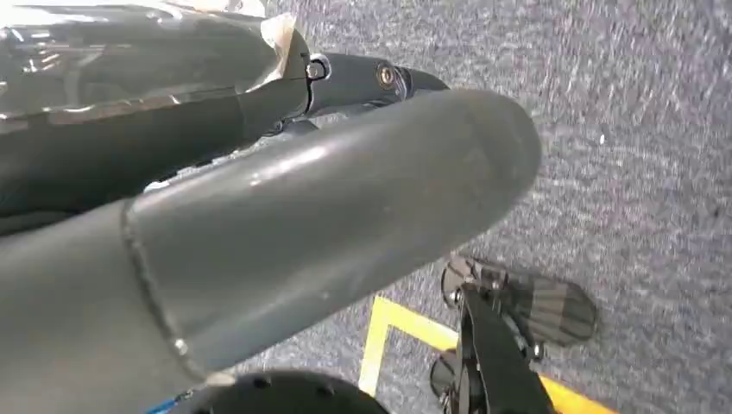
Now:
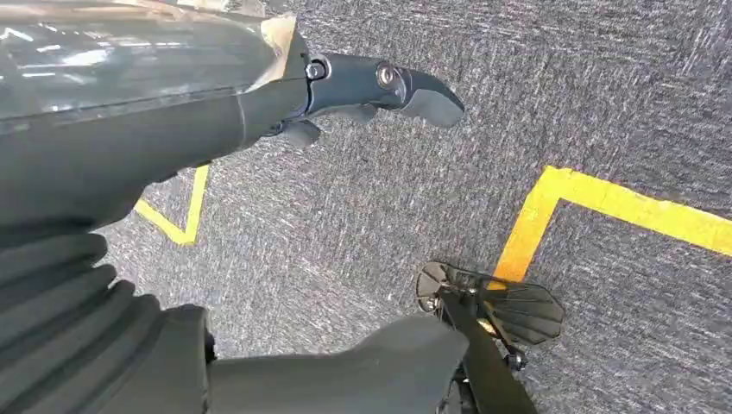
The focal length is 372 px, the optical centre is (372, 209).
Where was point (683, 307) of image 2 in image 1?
out of view
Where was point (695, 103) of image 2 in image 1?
out of view
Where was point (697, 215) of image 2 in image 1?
out of view
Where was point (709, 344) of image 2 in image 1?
out of view
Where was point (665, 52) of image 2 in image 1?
out of view
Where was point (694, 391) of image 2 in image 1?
out of view
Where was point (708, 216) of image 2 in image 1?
out of view
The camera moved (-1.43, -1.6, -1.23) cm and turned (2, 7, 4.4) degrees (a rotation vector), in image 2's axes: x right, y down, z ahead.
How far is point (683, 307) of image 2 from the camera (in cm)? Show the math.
Same point in image 1: out of view, so can't triangulate
Depth ~ 42.1 cm
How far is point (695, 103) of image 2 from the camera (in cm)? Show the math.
Same point in image 1: out of view, so can't triangulate
Depth ~ 39.0 cm
